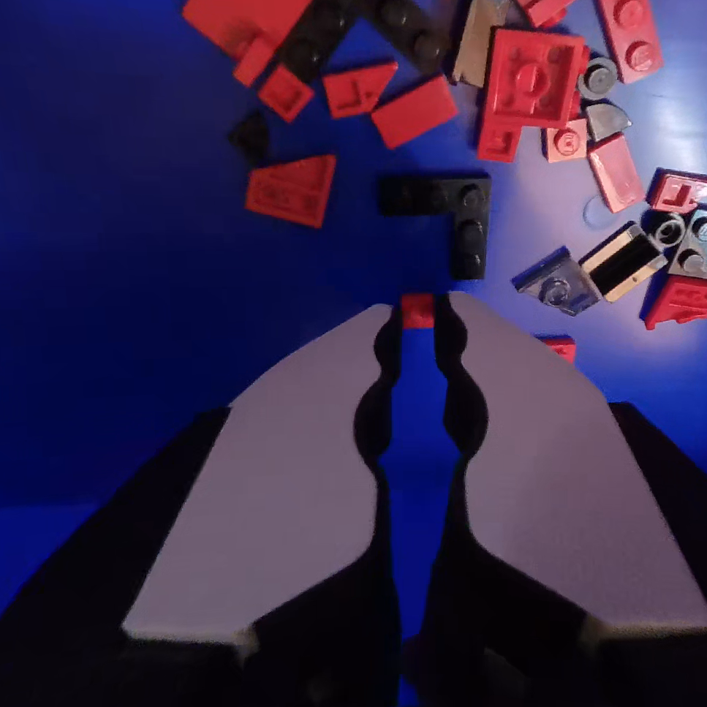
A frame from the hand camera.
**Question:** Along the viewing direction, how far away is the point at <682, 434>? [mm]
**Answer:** 164

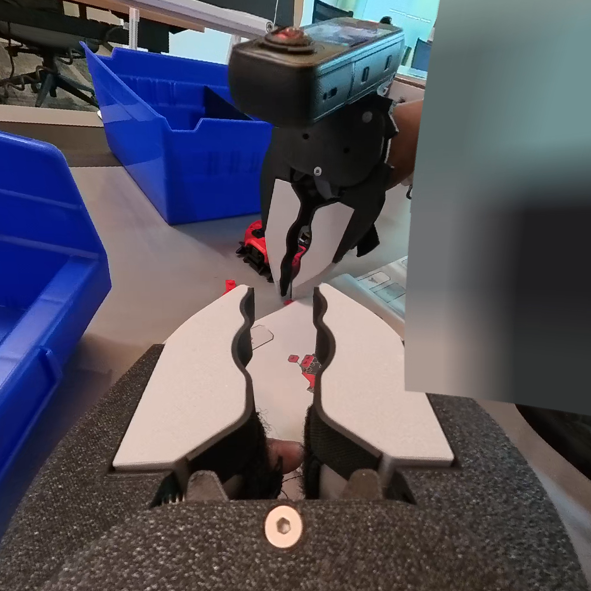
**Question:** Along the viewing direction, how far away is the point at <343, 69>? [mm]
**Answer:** 141

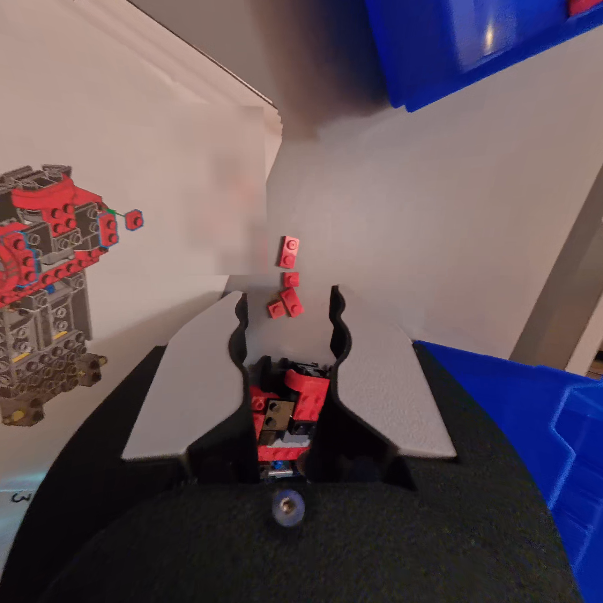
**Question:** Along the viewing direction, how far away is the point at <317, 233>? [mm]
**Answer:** 160

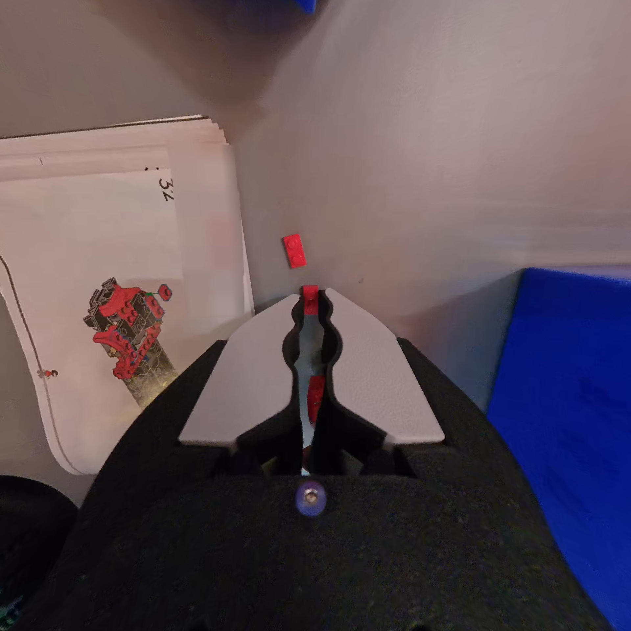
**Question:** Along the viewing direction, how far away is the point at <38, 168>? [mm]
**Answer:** 119

